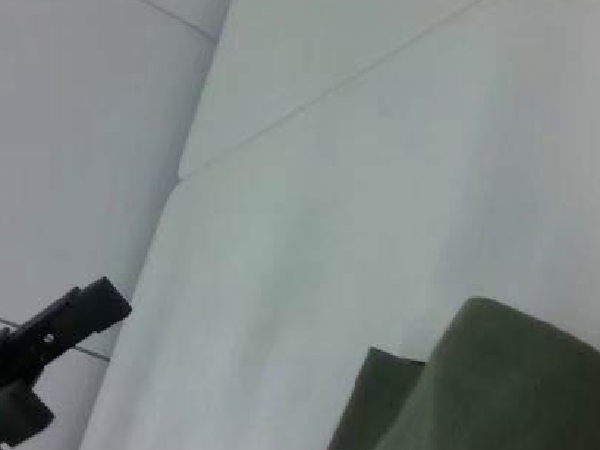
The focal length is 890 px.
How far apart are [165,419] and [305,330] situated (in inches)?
7.97

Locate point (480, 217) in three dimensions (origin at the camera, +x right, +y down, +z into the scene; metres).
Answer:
(0.090, -0.004, 0.453)

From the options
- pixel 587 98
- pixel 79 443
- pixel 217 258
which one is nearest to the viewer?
pixel 587 98

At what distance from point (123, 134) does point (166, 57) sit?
0.11m

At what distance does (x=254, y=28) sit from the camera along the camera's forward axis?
0.91m

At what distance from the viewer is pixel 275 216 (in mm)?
675

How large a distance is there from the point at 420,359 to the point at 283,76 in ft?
1.30

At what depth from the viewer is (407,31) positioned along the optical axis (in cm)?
61.1

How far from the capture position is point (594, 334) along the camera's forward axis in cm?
35.8

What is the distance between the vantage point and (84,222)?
94.1 centimetres

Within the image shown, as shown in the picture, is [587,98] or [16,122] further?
[16,122]

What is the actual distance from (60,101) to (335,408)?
57.7cm

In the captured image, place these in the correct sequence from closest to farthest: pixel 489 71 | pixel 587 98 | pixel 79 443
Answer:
pixel 587 98
pixel 489 71
pixel 79 443

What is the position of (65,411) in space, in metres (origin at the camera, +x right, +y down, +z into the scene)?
(-0.241, 0.192, 0.901)

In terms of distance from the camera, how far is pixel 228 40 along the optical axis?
0.98 meters

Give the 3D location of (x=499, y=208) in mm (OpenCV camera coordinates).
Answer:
(97, -8, 443)

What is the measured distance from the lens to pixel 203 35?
3.450 feet

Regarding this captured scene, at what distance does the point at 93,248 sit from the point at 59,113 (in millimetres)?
149

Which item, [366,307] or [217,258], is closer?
[366,307]

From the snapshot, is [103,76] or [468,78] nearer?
[468,78]

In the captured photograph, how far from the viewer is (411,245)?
497 millimetres

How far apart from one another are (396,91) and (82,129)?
472 millimetres

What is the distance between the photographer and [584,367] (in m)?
0.32
